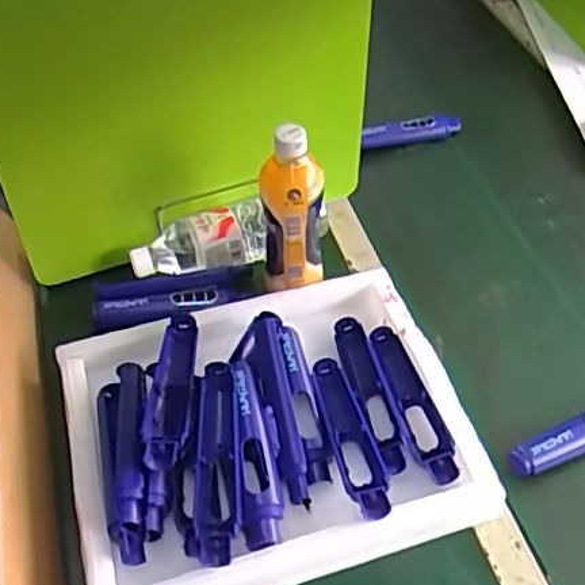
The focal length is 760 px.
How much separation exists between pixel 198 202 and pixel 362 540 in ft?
1.40

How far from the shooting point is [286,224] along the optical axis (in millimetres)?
747

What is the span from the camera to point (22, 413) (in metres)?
0.77

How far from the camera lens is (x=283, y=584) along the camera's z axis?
62.1 centimetres

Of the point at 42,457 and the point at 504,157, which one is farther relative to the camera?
the point at 504,157

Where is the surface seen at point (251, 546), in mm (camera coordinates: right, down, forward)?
(-34, 210, 625)

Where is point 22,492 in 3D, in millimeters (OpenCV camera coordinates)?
(-253, 188, 718)

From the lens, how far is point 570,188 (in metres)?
0.96

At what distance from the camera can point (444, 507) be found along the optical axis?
2.121 ft

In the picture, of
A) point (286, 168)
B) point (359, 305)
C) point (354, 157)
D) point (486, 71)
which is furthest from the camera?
point (486, 71)

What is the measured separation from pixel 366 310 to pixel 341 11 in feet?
0.97

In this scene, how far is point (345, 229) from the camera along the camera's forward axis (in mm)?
929

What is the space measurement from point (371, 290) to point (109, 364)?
0.914 ft

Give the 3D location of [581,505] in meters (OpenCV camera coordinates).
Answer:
(0.263, 0.194, 0.682)

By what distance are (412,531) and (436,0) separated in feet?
3.19

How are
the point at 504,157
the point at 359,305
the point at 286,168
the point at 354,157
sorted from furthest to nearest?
the point at 504,157, the point at 354,157, the point at 359,305, the point at 286,168

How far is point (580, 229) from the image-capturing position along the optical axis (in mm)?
921

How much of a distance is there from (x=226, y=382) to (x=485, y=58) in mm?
756

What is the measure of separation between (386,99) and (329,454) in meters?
0.70

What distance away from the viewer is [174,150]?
37.08 inches

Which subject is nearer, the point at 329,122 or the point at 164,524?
the point at 164,524

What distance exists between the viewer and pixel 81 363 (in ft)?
2.47

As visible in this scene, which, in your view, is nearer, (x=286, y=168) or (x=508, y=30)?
(x=286, y=168)
